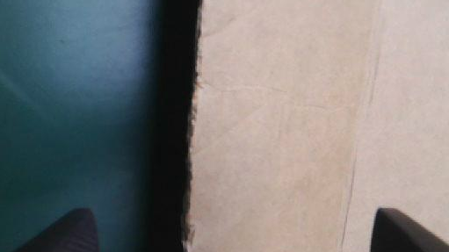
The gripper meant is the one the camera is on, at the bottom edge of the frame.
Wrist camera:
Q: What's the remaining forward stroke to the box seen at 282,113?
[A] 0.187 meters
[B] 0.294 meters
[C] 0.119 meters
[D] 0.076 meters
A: [D]
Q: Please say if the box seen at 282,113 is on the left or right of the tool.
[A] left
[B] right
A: [B]
